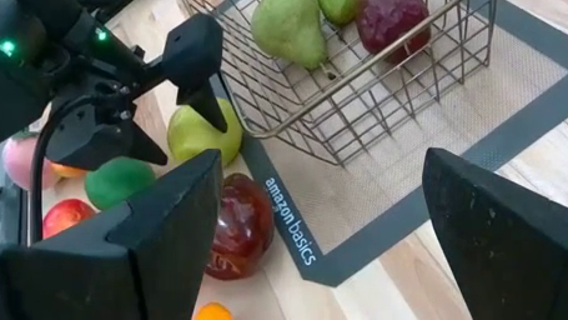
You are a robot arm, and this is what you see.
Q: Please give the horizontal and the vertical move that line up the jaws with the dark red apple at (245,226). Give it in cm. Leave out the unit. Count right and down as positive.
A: [-4.5, 14.1]
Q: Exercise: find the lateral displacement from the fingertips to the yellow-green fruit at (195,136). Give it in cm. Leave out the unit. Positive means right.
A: -10.3
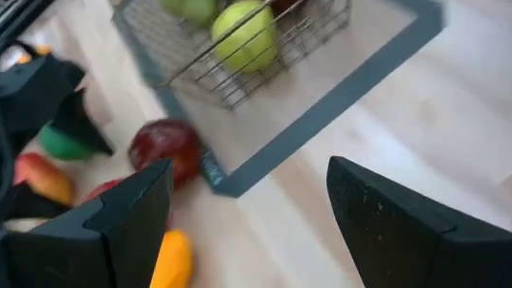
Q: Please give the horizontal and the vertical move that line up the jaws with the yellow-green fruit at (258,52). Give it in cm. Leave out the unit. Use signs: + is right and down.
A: [2.2, -1.1]
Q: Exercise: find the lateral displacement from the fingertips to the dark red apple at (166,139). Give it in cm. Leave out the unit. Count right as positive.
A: -6.8
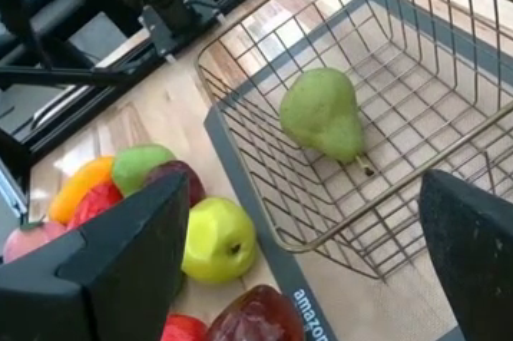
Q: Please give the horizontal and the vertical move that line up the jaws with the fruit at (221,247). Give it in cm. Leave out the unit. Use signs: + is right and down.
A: [-5.1, 19.2]
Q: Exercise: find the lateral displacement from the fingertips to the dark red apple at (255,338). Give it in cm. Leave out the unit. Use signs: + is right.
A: -1.9
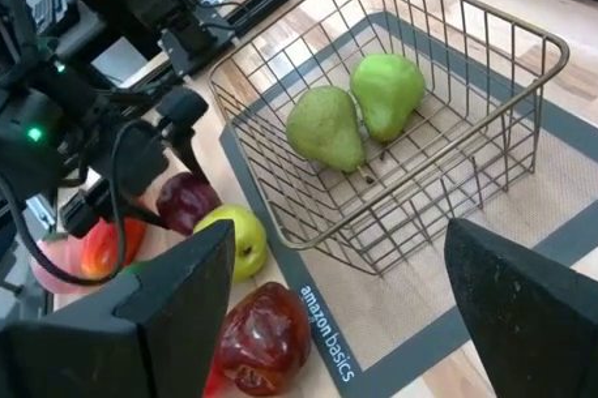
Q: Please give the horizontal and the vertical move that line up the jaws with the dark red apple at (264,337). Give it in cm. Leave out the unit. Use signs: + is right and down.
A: [-4.1, 16.7]
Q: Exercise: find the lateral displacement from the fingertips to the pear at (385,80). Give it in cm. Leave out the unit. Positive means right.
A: 6.8
